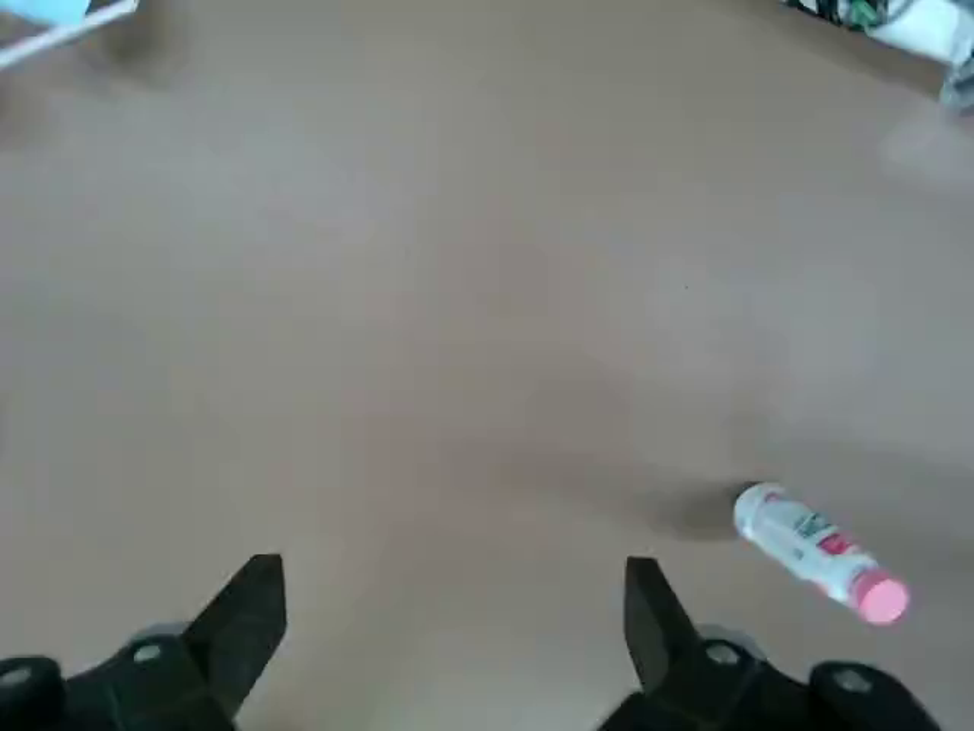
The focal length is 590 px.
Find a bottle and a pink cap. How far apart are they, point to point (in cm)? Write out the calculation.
Bottle: at (783, 526), depth ≈ 59.1 cm
Pink cap: at (880, 597), depth ≈ 49.0 cm
Gap in the image plane ≈ 4.6 cm
Depth gap = 59.1 - 49.0 = 10.1 cm
Total distance = sqrt(gap in the image plane^2 + depth gap^2) = sqrt(4.6^2 + 10.1^2) = 11.1 cm
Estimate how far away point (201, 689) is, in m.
0.086
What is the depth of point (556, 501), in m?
0.664
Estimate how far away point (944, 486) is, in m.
0.702
